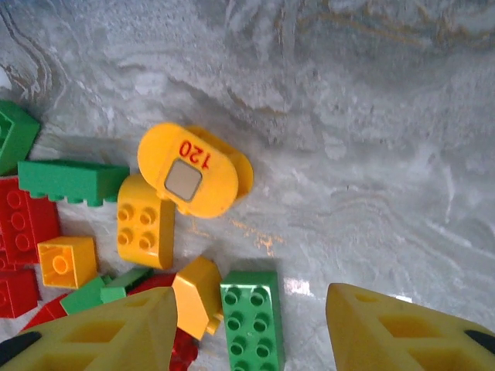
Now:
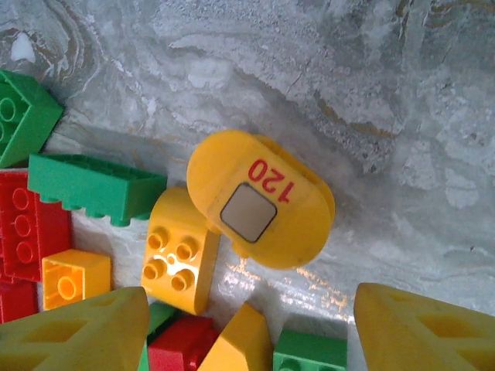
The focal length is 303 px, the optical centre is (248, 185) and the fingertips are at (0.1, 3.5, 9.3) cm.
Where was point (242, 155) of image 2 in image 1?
[173, 139]
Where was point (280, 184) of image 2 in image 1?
[201, 156]
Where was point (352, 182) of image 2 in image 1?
[262, 151]
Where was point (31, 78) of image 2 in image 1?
[10, 101]
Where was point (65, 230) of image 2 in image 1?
[54, 221]
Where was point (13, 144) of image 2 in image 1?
[3, 156]
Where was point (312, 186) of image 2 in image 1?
[223, 154]
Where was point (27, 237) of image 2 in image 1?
[23, 230]
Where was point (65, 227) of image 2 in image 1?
[53, 218]
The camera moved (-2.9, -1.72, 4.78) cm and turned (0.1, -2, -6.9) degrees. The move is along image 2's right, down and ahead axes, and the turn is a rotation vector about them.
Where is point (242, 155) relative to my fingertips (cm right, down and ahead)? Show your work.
Same point in image 1: (173, 139)
Lens distortion: small
Without the rotation = (173, 139) rotated by (-0.1, 2, 6.9) degrees = (190, 132)
Parallax in x = 190 - 242 = -52 px
Pixels from centre = 190 - 248 = -58 px
Depth = (focal length · move right - pixels from centre · move ahead) / parallax = (303 · (-2.9) - (-58) · 4.78) / (-52) = (-878.7 - (-277.24)) / (-52) = -601.46 / (-52) = 11.6 cm
Right of the camera = (x - centre x) · depth / focal length = (242 - 248) · 11.6 / 303 = -0.2 cm
Down from the camera = (y - centre y) · depth / focal length = (155 - 185) · 11.6 / 303 = -1.1 cm
From the fingertips = (right, down, depth) - fingertips = (-0.2, -1.1, 11.6) - (0.1, 3.5, 9.3) = (-0.3, -4.6, 2.3) cm
Between the fingers? no
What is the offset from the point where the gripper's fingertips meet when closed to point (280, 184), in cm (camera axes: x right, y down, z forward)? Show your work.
Same point in image 1: (201, 156)
Lens distortion: small
Without the rotation = (201, 156) rotated by (-0.1, 2, 6.9) degrees = (216, 152)
Parallax in x = 216 - 280 = -64 px
Pixels from centre = 216 - 248 = -32 px
Depth = (focal length · move right - pixels from centre · move ahead) / parallax = (303 · (-2.9) - (-32) · 4.78) / (-64) = (-878.7 - (-152.96)) / (-64) = -725.74 / (-64) = 11.3 cm
Right of the camera = (x - centre x) · depth / focal length = (280 - 248) · 11.3 / 303 = 1.2 cm
Down from the camera = (y - centre y) · depth / focal length = (184 - 185) · 11.3 / 303 = 0.0 cm
From the fingertips = (right, down, depth) - fingertips = (1.2, 0.0, 11.3) - (0.1, 3.5, 9.3) = (1.1, -3.5, 2.0) cm
Between the fingers? no
